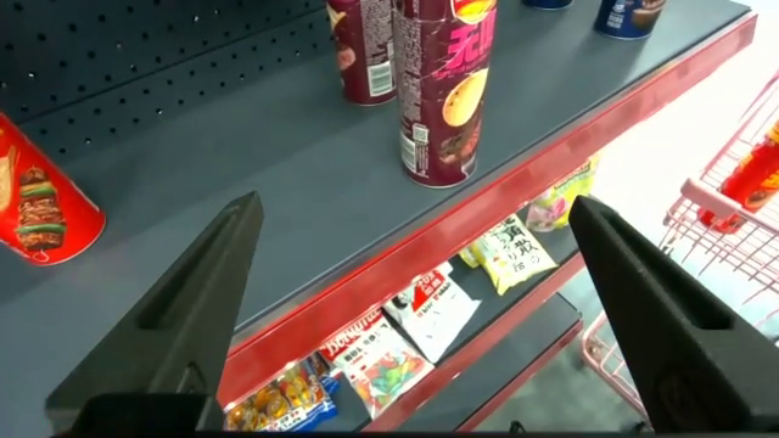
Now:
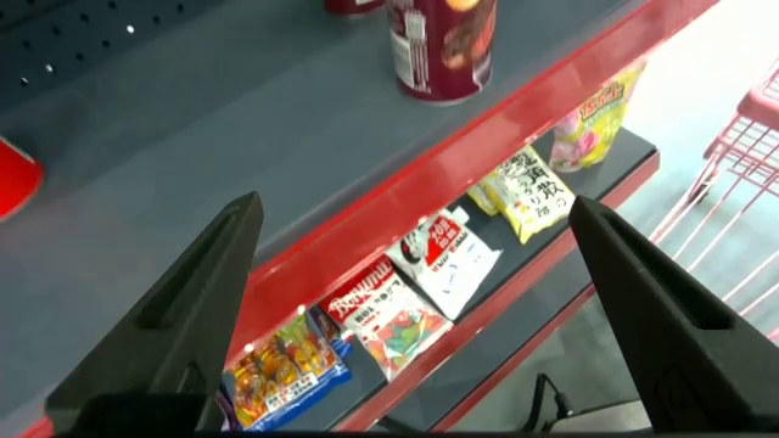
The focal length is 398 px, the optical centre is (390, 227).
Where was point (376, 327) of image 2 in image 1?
[363, 367]
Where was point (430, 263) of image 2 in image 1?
[415, 309]
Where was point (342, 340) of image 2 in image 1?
[331, 377]
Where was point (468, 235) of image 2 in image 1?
[451, 285]
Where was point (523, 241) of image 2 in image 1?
[501, 293]
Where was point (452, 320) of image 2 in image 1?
[433, 363]
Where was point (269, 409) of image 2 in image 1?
out of view
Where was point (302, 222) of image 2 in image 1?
[325, 275]
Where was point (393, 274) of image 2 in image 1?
[382, 317]
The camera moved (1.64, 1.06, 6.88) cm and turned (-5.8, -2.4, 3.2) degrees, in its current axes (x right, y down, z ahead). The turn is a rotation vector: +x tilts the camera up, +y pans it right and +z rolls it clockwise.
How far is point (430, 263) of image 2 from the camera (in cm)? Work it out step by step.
Same point in image 1: (415, 309)
Lens distortion: small
Without the rotation = (415, 309) rotated by (5.8, 2.4, -3.2) degrees = (435, 266)
Shift in x = 435 - 430 = 5 px, too small to triangulate
Estimated depth ≈ 62.9 cm
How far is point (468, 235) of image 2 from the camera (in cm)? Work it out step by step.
Same point in image 1: (451, 285)
Lens distortion: small
Without the rotation = (451, 285) rotated by (5.8, 2.4, -3.2) degrees = (470, 241)
Shift in y = 241 - 235 = 6 px, too small to triangulate
Estimated depth ≈ 64.8 cm
